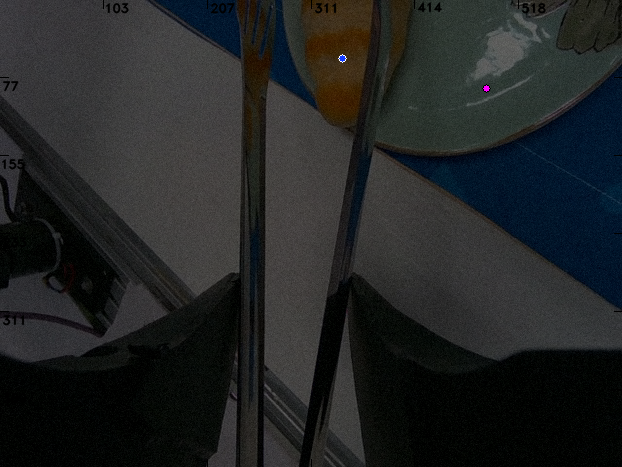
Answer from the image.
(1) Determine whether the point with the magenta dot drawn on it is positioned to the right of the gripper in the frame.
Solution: Yes.
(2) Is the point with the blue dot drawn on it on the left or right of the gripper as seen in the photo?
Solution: It's right for the point with the blue dot drawn on it.
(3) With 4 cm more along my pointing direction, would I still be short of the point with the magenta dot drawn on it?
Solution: Yes.
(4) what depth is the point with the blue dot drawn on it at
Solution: The point with the blue dot drawn on it sits about 19.9 cm away.
